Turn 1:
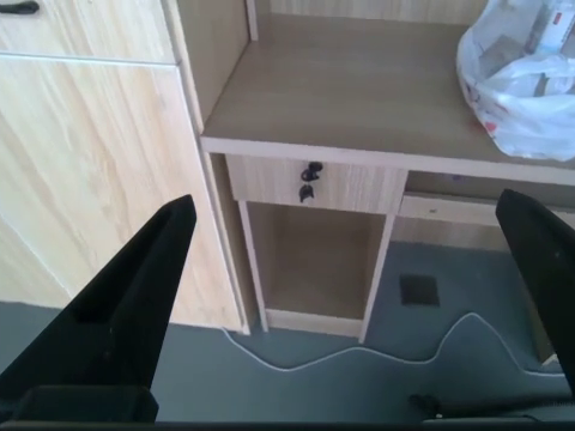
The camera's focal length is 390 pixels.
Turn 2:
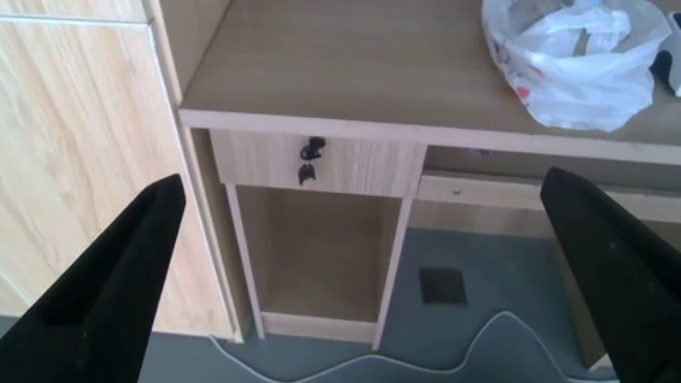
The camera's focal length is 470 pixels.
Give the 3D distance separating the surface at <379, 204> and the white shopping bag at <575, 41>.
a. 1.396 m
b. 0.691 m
b
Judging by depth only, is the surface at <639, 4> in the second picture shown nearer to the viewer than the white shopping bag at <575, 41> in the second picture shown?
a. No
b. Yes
a
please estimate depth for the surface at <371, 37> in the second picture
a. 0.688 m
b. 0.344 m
a
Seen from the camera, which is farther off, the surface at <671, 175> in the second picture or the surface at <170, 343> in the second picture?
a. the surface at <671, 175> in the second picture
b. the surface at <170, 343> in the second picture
b
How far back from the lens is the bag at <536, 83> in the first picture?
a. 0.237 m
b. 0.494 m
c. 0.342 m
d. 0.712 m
b
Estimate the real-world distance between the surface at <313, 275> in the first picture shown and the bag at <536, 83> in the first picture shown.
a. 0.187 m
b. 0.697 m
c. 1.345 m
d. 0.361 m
b
